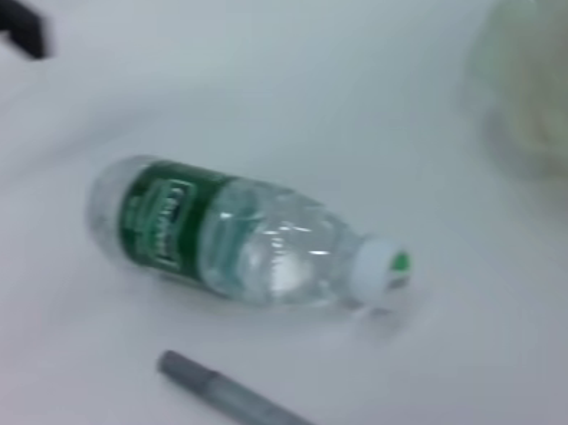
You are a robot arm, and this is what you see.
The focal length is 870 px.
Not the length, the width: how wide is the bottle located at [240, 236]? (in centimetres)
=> It's about 6.1 centimetres across.
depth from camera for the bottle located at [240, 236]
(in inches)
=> It's roughly 16.7 inches from the lens.
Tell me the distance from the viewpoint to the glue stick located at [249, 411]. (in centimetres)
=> The depth is 38.7 centimetres.
